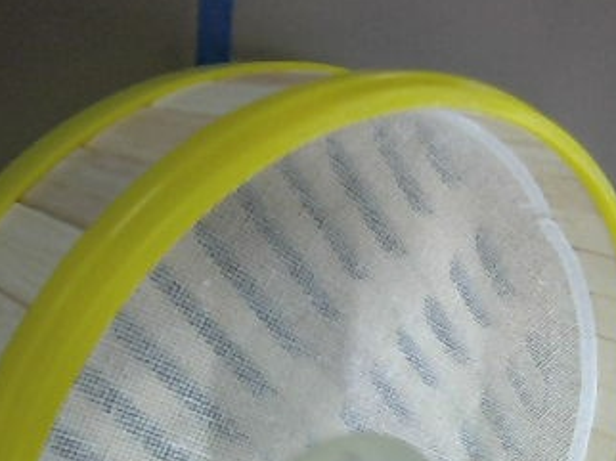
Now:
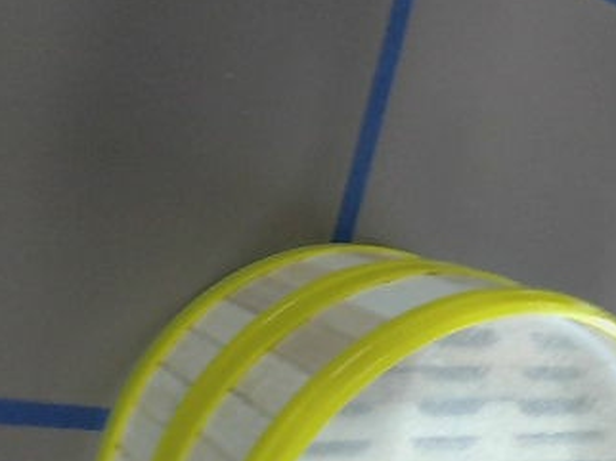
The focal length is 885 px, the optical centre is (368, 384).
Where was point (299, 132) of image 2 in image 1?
out of view
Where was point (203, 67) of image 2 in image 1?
out of view
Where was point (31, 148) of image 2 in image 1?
out of view
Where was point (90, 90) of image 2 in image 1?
out of view
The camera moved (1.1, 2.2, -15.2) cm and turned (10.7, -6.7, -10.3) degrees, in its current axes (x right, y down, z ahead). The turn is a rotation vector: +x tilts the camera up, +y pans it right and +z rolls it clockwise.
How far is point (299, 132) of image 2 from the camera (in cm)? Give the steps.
Same point in image 1: out of view, so can't triangulate
Depth: about 36.6 cm
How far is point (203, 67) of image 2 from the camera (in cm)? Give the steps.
Same point in image 1: out of view, so can't triangulate
Depth: about 33.9 cm
